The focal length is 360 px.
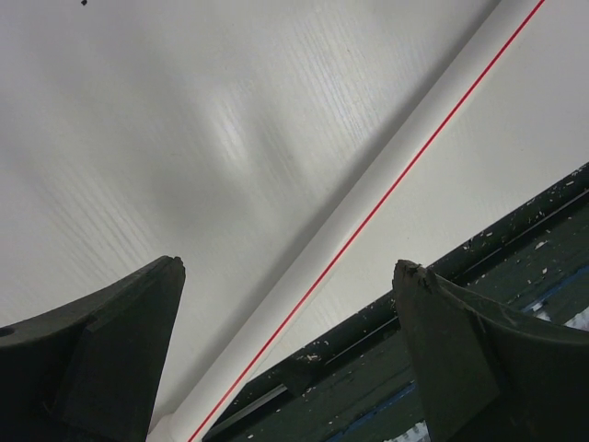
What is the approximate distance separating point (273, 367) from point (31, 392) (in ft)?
0.74

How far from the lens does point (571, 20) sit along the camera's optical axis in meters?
0.25

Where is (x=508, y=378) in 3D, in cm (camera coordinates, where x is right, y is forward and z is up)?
(4.2, 7.1, -3.1)

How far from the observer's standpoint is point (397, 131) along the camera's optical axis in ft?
0.77

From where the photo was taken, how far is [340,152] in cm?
22.9

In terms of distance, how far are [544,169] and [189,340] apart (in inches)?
11.59

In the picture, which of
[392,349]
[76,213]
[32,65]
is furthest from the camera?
[392,349]

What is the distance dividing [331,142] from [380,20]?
2.97 inches

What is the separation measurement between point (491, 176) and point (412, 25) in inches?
4.90

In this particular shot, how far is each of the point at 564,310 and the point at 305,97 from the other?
1.033 feet

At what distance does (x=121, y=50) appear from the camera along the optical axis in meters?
0.18

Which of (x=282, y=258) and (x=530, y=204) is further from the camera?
(x=530, y=204)

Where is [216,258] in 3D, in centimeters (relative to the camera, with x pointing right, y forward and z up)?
(-5.0, 22.8, -2.2)

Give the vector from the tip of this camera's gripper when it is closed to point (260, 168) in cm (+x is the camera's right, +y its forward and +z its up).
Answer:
(-1.7, 6.9, 5.1)

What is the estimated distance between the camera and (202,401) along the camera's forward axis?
227mm

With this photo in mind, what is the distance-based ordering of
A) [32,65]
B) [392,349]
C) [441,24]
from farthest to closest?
1. [392,349]
2. [441,24]
3. [32,65]

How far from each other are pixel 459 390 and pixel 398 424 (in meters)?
0.27

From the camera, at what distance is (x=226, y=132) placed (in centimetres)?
20.7

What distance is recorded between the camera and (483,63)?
0.697 feet

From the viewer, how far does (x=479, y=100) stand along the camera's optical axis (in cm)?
24.5

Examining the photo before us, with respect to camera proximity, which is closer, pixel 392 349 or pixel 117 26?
pixel 117 26

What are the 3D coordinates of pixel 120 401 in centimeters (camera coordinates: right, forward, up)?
(-4.7, 9.6, -4.8)

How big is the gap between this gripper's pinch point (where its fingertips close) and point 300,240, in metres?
0.09

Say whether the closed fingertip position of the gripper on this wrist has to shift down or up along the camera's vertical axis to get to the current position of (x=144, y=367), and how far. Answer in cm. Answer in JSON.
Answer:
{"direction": "down", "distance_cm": 2.7}

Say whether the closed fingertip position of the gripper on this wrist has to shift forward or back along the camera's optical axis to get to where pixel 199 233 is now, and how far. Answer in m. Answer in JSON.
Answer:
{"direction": "forward", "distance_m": 0.070}

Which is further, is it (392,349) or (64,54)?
(392,349)

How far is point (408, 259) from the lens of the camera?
0.27 meters
